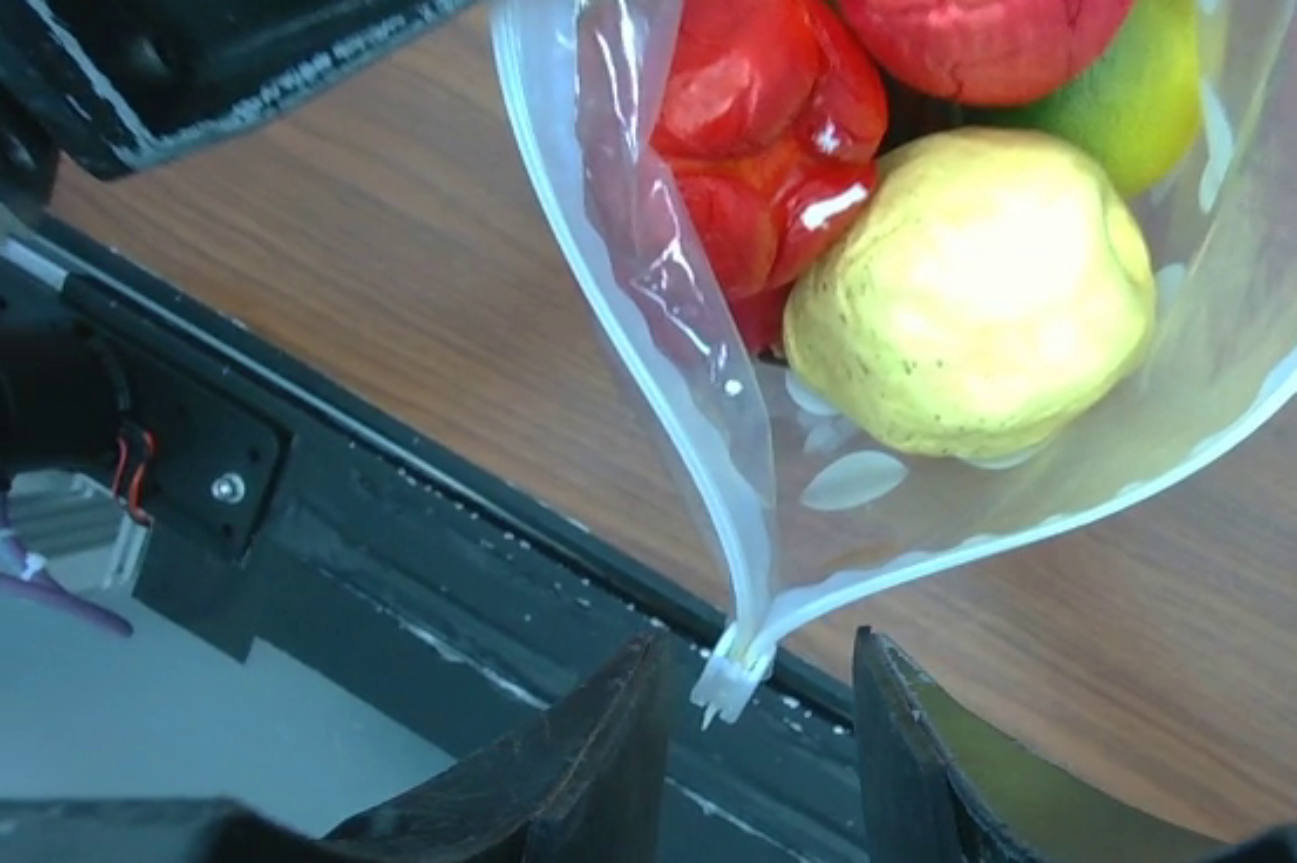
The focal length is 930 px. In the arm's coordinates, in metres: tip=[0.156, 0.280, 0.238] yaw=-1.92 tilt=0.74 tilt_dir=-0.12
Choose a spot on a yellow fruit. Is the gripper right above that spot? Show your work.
Yellow fruit: pixel (979, 308)
Where the gripper would land: (883, 498)
Error right in the picture ≈ 0.033 m
Error up in the picture ≈ 0.058 m
Picture right, in the arm's axes = (cos(yaw), sin(yaw)) = (cos(-1.92), sin(-1.92)) = (-0.342, -0.940)
Picture up, in the arm's axes = (-sin(yaw), cos(yaw)) = (0.940, -0.342)
Move = error right · picture right + error up · picture up = 0.033 · (-0.342, -0.940) + 0.058 · (0.940, -0.342) = (0.043, -0.051) m
Target = tip + move = (0.156, 0.280) + (0.043, -0.051) = (0.199, 0.229) m
Length of the move = √(0.043² + (-0.051)²) = 0.067 m
Lined up (within 0.02 m)? 0.067 ≥ 0.02, so no
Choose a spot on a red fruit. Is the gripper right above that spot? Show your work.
Red fruit: pixel (986, 34)
Where the gripper would land: (883, 498)
Error right in the picture ≈ 0.033 m
Error up in the picture ≈ 0.102 m
Picture right, in the arm's axes = (cos(yaw), sin(yaw)) = (cos(-1.92), sin(-1.92)) = (-0.342, -0.940)
Picture up, in the arm's axes = (-sin(yaw), cos(yaw)) = (0.940, -0.342)
Move = error right · picture right + error up · picture up = 0.033 · (-0.342, -0.940) + 0.102 · (0.940, -0.342) = (0.085, -0.066) m
Target = tip + move = (0.156, 0.280) + (0.085, -0.066) = (0.241, 0.214) m
Length of the move = √(0.085² + (-0.066)²) = 0.108 m
Lined up (within 0.02 m)? 0.108 ≥ 0.02, so no
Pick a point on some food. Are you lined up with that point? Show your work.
Food: pixel (772, 125)
Where the gripper would land: (883, 498)
Error right in the picture ≈ -0.005 m
Error up in the picture ≈ 0.089 m
Picture right, in the arm's axes = (cos(yaw), sin(yaw)) = (cos(-1.92), sin(-1.92)) = (-0.342, -0.940)
Picture up, in the arm's axes = (-sin(yaw), cos(yaw)) = (0.940, -0.342)
Move = error right · picture right + error up · picture up = -0.005 · (-0.342, -0.940) + 0.089 · (0.940, -0.342) = (0.085, -0.026) m
Target = tip + move = (0.156, 0.280) + (0.085, -0.026) = (0.241, 0.254) m
Length of the move = √(0.085² + (-0.026)²) = 0.089 m
Lined up (within 0.02 m)? 0.089 ≥ 0.02, so no
